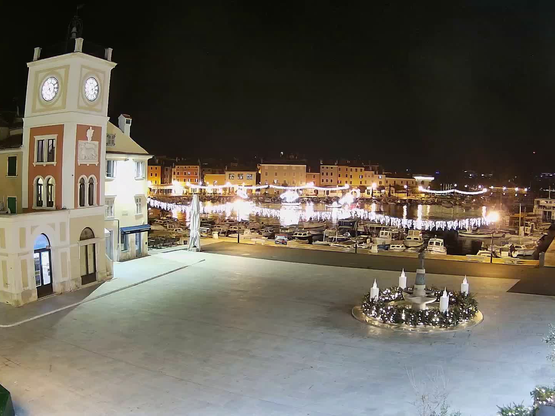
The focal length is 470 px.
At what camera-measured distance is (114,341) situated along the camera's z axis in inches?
530

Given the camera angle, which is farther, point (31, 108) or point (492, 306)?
point (31, 108)

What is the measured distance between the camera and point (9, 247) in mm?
17107

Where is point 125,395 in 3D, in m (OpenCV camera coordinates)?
(-3.17, 3.94, 10.12)

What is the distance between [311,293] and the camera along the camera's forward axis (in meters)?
18.2

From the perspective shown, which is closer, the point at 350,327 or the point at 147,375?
the point at 147,375

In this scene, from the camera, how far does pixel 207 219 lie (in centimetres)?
6859

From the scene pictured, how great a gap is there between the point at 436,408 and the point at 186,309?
1009cm

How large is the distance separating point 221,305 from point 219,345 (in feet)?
13.0

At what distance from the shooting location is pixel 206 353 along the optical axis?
40.5 feet

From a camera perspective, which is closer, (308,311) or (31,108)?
(308,311)

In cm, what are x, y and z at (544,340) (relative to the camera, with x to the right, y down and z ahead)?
(686, 341, 1165)

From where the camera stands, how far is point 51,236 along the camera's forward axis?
18.5m

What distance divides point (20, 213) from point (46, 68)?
6.06 m

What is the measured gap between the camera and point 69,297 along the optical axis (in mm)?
18152

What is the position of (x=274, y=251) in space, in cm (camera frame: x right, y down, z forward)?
(-14, 261, 2833)

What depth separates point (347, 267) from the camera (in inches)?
912

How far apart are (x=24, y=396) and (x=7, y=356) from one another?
286 centimetres

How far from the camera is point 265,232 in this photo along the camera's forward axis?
54.3m

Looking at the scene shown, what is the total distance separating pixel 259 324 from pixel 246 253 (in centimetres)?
1298

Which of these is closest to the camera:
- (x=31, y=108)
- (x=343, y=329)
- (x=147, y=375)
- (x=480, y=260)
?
(x=147, y=375)

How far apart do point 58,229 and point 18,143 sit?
18.0 feet

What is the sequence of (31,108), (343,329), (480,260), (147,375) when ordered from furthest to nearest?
(480,260) > (31,108) > (343,329) > (147,375)
